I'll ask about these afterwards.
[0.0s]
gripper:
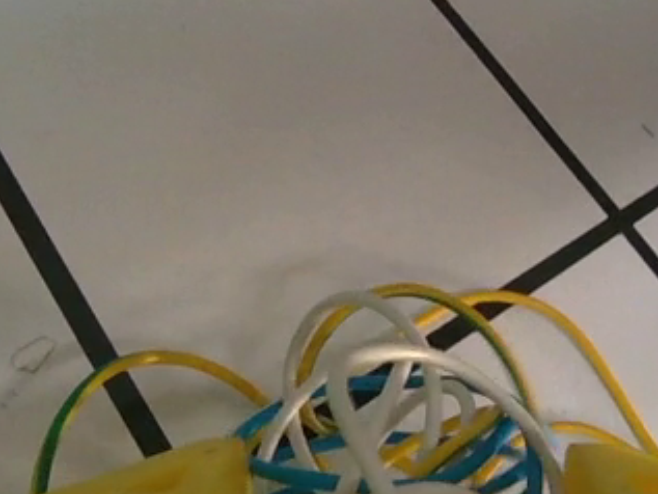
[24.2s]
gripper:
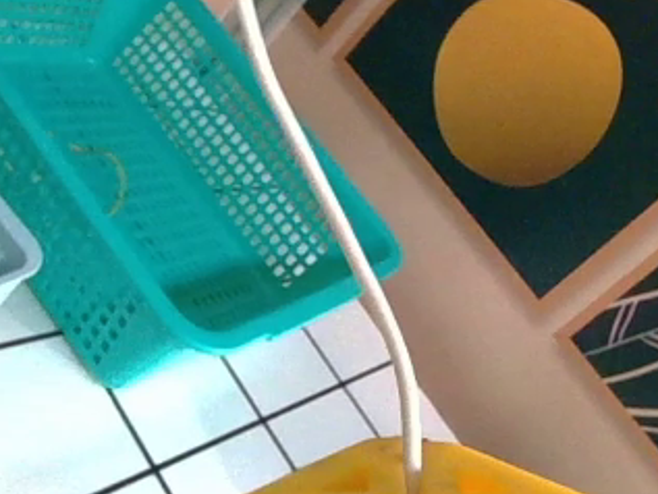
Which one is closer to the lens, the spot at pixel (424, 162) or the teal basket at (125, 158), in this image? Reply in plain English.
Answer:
The teal basket at (125, 158) is in front.
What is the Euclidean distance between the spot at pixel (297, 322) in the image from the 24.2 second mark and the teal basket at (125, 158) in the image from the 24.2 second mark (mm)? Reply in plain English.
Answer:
Just about 247 mm.
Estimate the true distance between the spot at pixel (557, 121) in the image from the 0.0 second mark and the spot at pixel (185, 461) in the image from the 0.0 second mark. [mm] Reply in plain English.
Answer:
Roughly 117 mm.
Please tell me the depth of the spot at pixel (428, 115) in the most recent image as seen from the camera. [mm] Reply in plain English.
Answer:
777 mm, roughly.
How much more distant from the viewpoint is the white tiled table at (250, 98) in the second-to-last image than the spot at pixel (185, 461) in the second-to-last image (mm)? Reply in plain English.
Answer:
66 mm, approximately.
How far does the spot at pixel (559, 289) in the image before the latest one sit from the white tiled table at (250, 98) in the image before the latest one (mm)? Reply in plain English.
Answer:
Around 68 mm.
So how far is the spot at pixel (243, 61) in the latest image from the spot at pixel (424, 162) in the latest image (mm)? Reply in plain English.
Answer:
roughly 211 mm
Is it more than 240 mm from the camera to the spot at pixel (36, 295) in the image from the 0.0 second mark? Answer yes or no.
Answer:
no
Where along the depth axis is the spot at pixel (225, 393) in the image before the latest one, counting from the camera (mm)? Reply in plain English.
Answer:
Its depth is about 128 mm.
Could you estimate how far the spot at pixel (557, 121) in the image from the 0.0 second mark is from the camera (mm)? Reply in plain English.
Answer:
It's roughly 172 mm from the lens.
